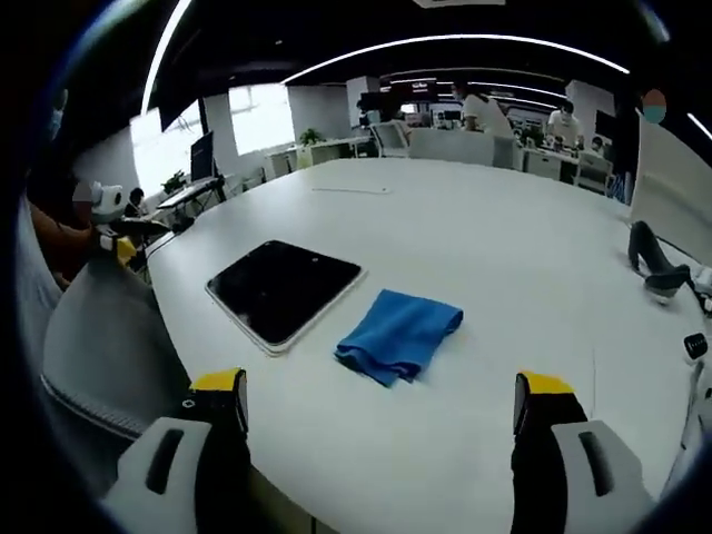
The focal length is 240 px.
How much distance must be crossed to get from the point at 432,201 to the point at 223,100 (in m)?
5.617

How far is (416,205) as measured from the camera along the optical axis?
0.507 m

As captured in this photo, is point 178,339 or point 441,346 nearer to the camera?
point 441,346

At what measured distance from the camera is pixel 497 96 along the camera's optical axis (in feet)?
11.857

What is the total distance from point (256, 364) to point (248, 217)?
0.492 m

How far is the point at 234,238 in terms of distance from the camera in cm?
46.9

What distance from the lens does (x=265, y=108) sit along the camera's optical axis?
4.110 metres

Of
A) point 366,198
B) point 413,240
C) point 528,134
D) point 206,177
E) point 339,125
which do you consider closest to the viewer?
point 413,240

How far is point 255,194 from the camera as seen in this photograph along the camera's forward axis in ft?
2.673

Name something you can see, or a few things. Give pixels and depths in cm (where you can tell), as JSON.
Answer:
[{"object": "mirror", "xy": [285, 290]}, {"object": "blue cleaning cloth", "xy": [398, 334], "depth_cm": 20.9}, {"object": "tabletop", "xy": [501, 256], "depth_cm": 32.1}]

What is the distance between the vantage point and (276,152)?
472.1 centimetres

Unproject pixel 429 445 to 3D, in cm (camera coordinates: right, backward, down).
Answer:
(4.5, -13.6, 13.1)

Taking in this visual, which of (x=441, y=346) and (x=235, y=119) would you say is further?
(x=235, y=119)

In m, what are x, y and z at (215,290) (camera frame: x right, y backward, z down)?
(-0.242, -0.308, 0.031)

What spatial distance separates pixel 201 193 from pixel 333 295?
93.0cm

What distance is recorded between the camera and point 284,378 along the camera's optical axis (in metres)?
0.194

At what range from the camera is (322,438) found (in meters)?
0.147

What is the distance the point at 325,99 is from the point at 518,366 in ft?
22.633
